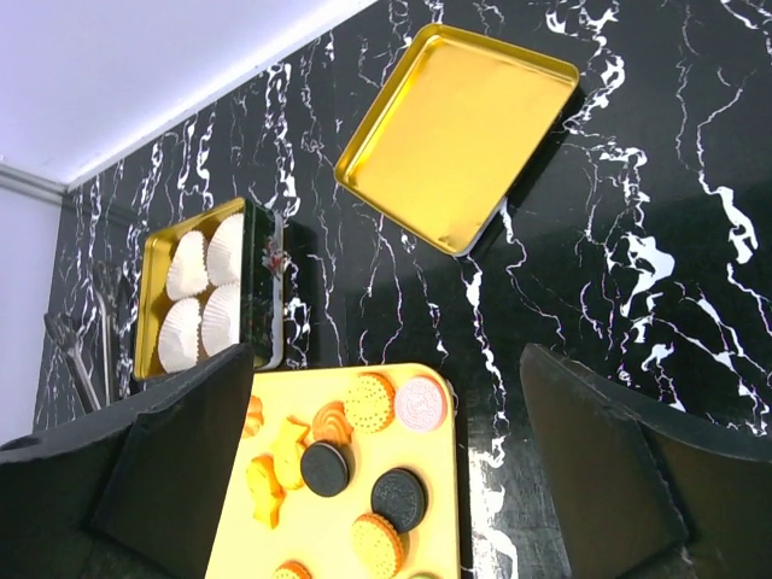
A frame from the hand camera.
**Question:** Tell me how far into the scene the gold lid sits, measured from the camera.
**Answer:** 16.3 inches

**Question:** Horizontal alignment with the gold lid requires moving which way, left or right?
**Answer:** Right

